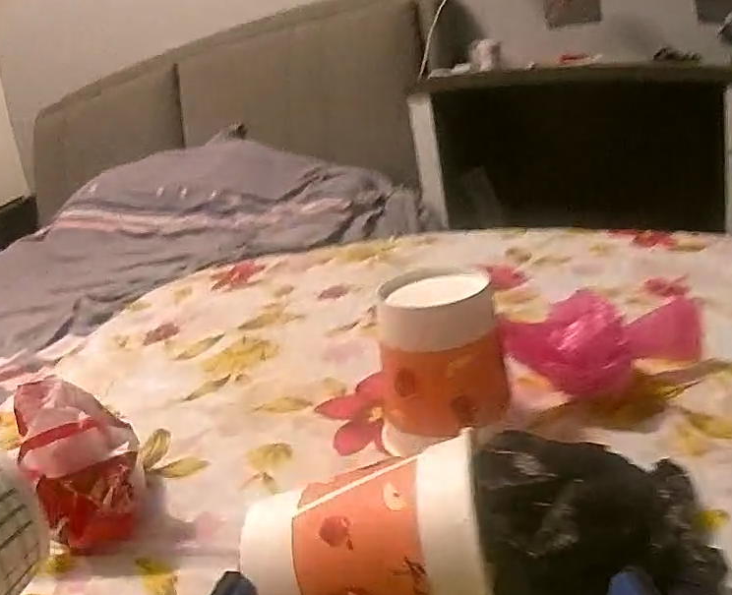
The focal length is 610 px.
* **the surface at <143, 546> depth value:** 0.9ft
* **the surface at <498, 163> depth value:** 5.4ft
* **viewer distance to the surface at <329, 493>:** 0.6ft
* **the surface at <192, 54> observed depth:** 6.6ft
* **the surface at <80, 125>-the surface at <272, 251> closer to camera:** the surface at <272, 251>
* **spatial distance the surface at <192, 54> to the surface at <498, 163>:** 3.8ft
